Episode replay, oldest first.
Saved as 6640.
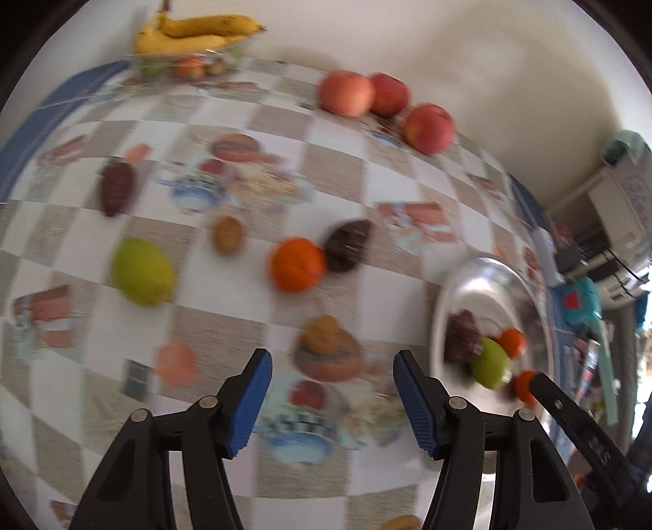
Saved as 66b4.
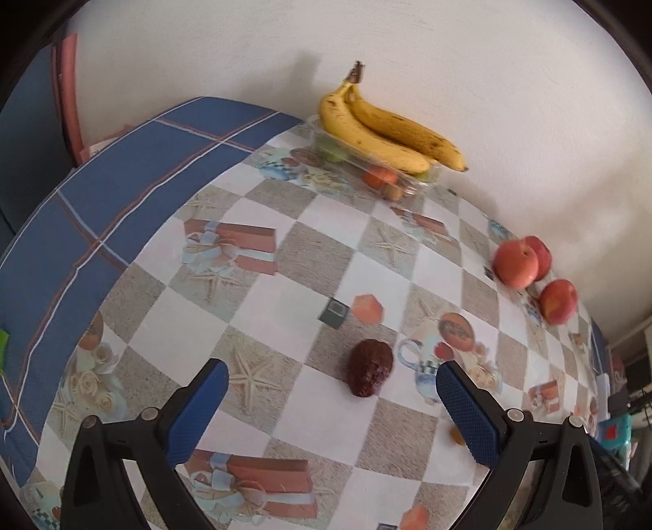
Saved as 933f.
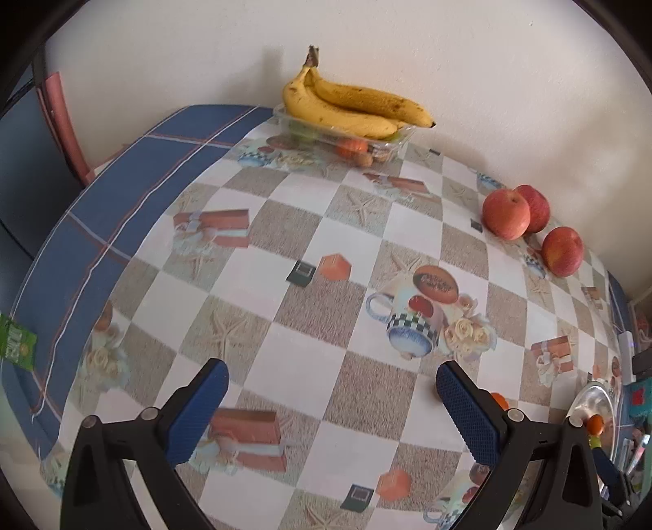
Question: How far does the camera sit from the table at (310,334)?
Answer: It's roughly 20.7cm from the lens.

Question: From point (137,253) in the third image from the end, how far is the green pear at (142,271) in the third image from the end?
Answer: roughly 1.3cm

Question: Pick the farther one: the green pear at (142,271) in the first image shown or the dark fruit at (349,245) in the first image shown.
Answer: It's the dark fruit.

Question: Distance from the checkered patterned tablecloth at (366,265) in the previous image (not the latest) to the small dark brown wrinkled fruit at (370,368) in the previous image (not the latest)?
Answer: It's about 11.0cm.

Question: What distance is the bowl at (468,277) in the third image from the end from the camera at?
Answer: 22.5cm from the camera.

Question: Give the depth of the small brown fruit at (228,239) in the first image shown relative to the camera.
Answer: 15.4cm or so.

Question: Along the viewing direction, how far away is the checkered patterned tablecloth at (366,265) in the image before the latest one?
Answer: 24.8cm.

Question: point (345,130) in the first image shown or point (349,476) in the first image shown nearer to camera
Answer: Closer: point (349,476) in the first image shown

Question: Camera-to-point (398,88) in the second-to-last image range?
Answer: It's about 29.6cm away.

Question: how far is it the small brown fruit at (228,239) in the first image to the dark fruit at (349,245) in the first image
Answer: 8.1cm or so.

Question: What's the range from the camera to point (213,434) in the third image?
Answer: Approximately 15.7cm.

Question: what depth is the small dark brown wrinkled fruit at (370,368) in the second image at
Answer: Close to 17.2cm.

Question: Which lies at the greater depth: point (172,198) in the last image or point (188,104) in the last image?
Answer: Point (188,104) in the last image lies farther out.

